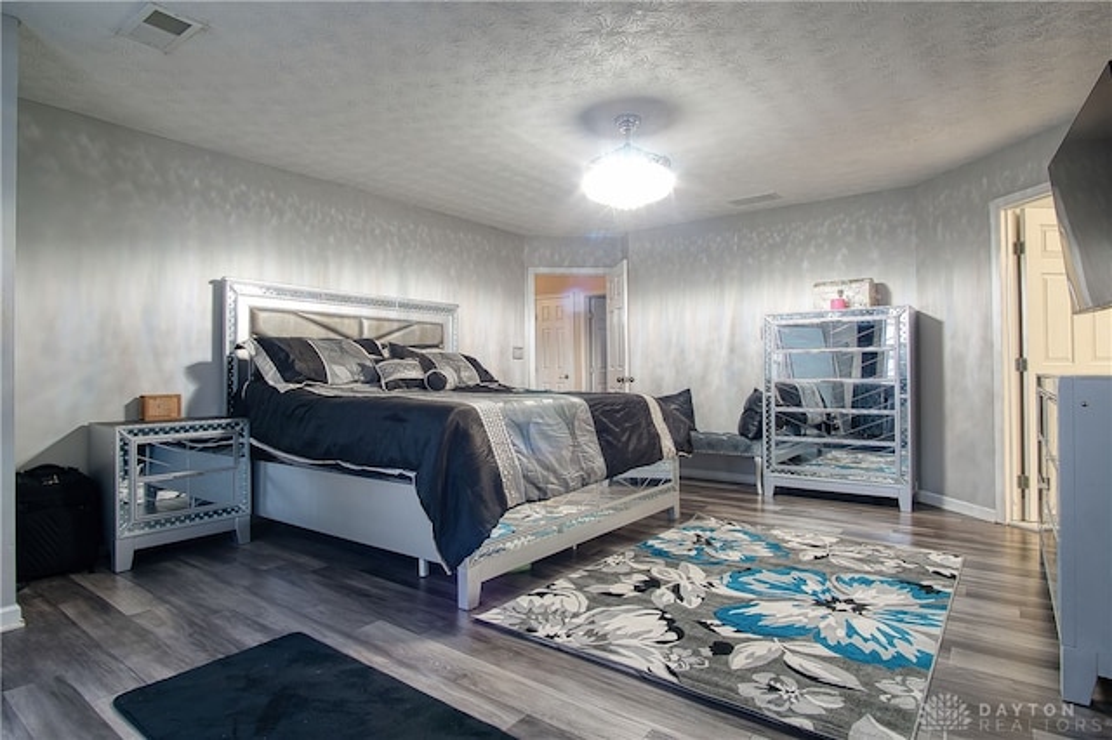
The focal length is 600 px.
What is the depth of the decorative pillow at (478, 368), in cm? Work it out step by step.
Opposite edges: (463, 353), (491, 383)
Real size ≈ 33.3 cm
Size in pixels = √((491 − 463)² + (383 − 353)²) = 41 px
Depth = focal length × real size / size in pixels = 600 × 33.3 / 41 = 487.3 cm
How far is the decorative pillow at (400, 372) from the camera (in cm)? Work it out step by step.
Opposite edges: (377, 375), (424, 372)
Real size ≈ 33.0 cm
Size in pixels = √((424 − 377)² + (375 − 372)²) = 47 px
Depth = focal length × real size / size in pixels = 600 × 33.0 / 47 = 421.3 cm
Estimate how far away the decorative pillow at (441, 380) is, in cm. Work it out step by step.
Opposite edges: (424, 380), (457, 380)
Real size ≈ 23.7 cm
Size in pixels = 457 − 424 = 33 px
Depth = focal length × real size / size in pixels = 600 × 23.7 / 33 = 430.9 cm
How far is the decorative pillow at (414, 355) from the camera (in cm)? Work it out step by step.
Opposite edges: (387, 355), (433, 360)
Real size ≈ 35.1 cm
Size in pixels = √((433 − 387)² + (360 − 355)²) = 46 px
Depth = focal length × real size / size in pixels = 600 × 35.1 / 46 = 457.8 cm
